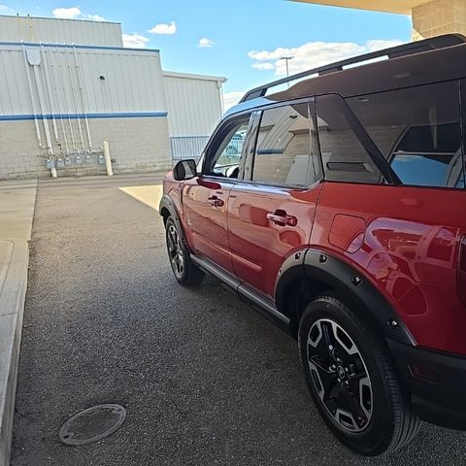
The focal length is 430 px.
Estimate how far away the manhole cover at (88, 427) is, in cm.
250.6
